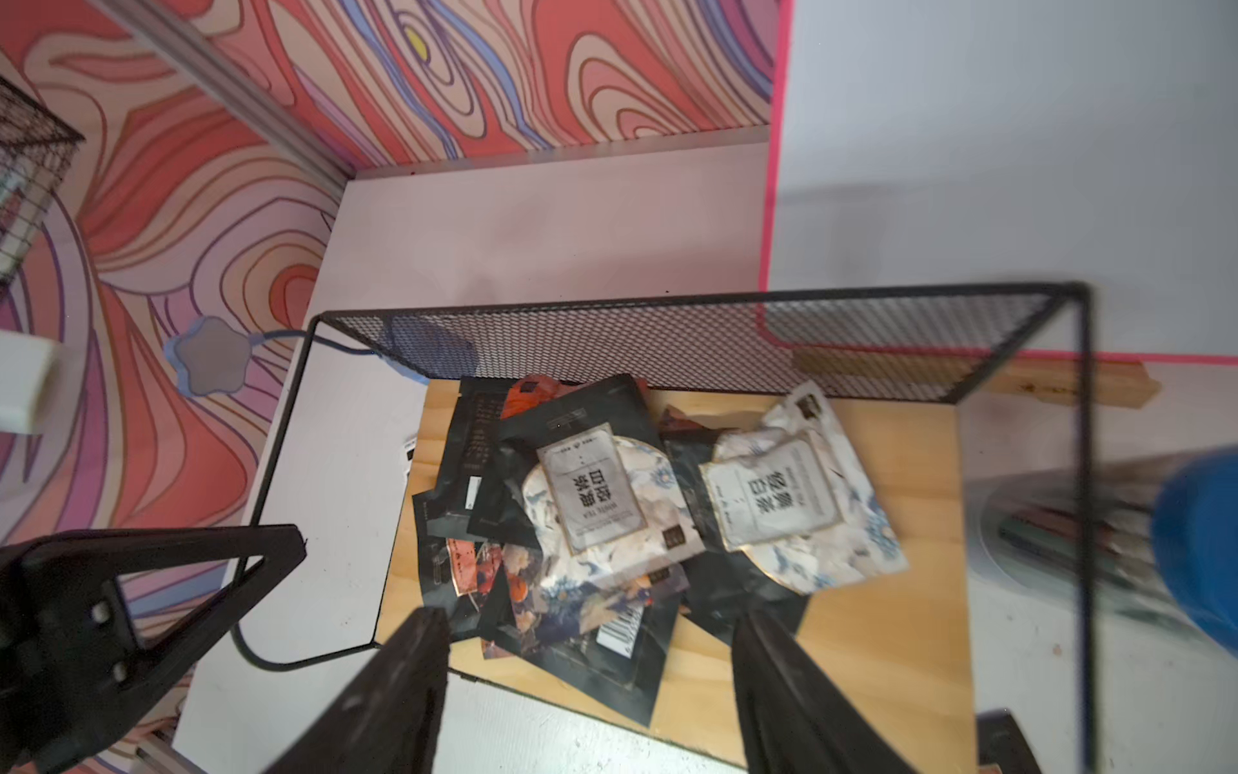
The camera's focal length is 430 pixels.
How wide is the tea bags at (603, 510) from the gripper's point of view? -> About 2.8 inches.
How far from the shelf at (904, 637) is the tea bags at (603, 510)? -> Roughly 5.2 inches.
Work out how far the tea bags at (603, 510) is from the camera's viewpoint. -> Around 7.9 inches.
